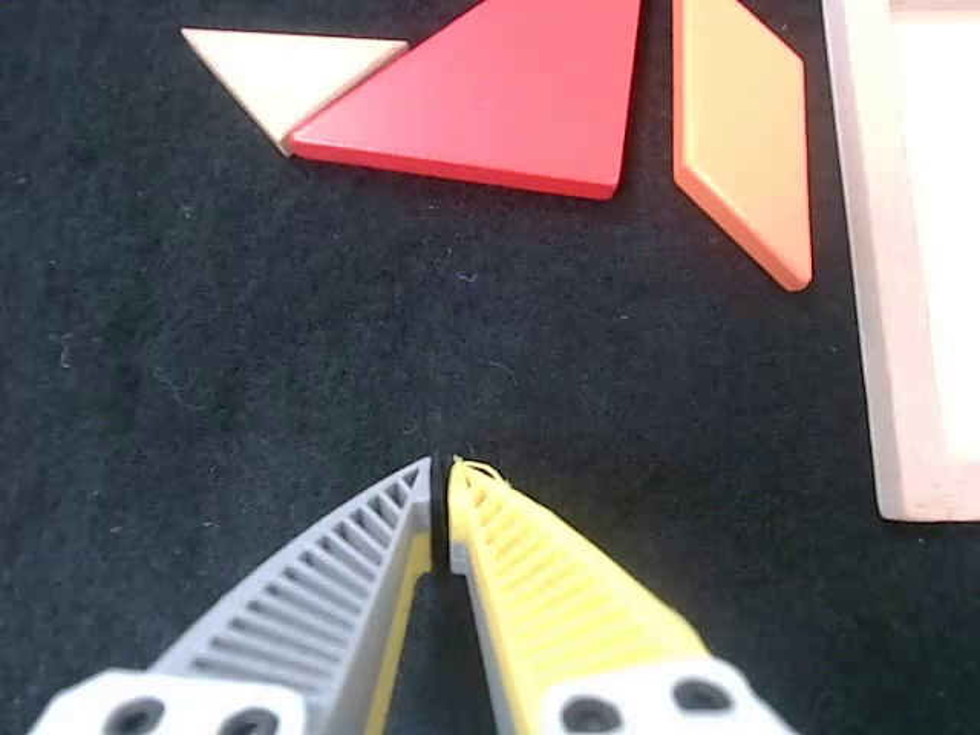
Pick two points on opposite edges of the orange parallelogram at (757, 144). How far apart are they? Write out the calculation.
True span: about 2.8 cm
Opposite edges: (673, 148), (806, 142)
Apparent span = sqrt((806 - 673)^2 + (148 - 142)^2) = 133 px
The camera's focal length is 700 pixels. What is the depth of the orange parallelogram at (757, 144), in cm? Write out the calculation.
Distance from the camera = focal length * true span / apparent span = 700 * 2.8 / 133 = 14.7 cm
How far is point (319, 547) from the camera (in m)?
0.105
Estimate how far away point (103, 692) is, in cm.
7.2
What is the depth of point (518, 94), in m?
0.152
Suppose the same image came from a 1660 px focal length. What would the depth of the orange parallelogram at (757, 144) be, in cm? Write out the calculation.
Distance from the camera = focal length * true span / apparent span = 1660 * 2.8 / 133 = 34.9 cm
